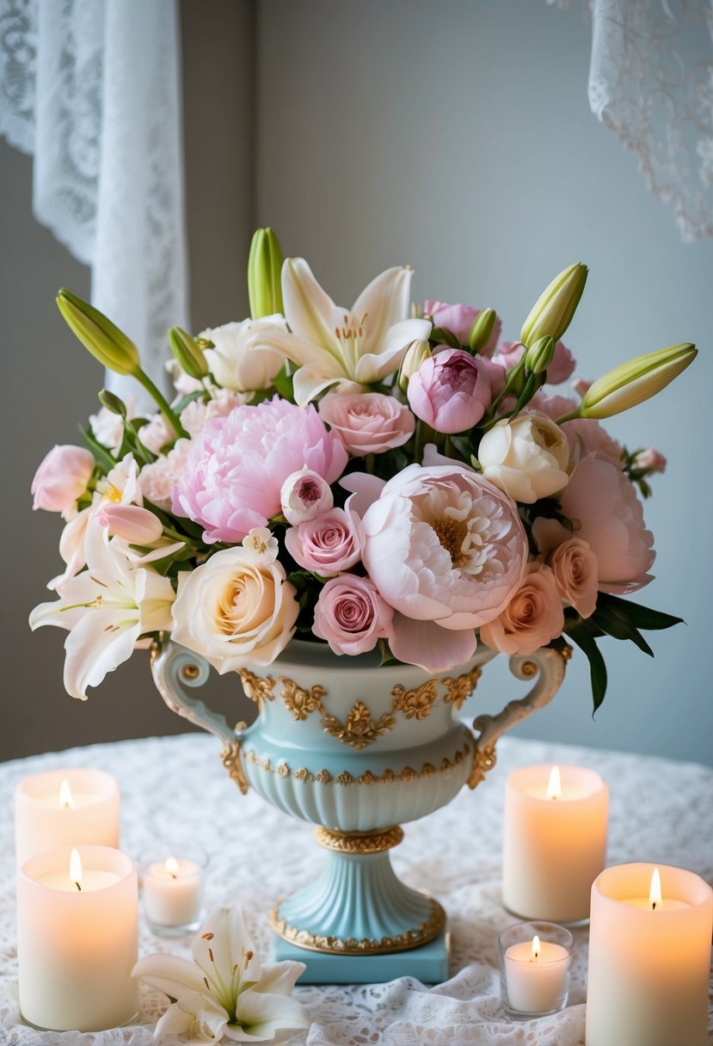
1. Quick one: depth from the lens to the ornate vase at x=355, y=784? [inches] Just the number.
47.4
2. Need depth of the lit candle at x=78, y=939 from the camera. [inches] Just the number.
43.9
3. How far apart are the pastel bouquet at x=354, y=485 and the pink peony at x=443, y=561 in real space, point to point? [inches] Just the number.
3.8
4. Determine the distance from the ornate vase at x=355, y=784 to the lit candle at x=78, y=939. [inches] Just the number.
8.6
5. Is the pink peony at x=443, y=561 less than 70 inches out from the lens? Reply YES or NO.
YES.
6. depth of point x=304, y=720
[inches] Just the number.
47.4
